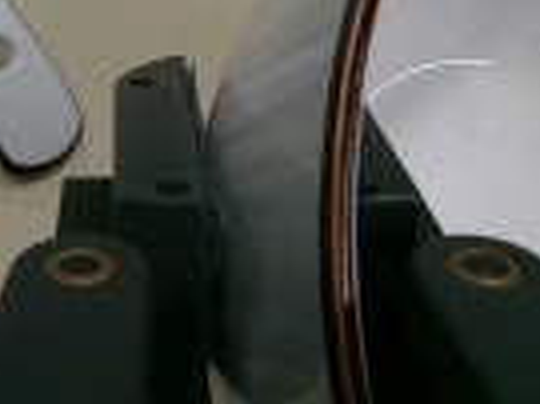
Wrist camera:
The range from the camera to point x=182, y=382 is 8cm.
In this image, the depth of point x=226, y=206 is roughly 9cm.
distance from point x=94, y=214 to point x=330, y=102 is roughly 3cm
In camera coordinates, point x=330, y=102 has a depth of 8cm.
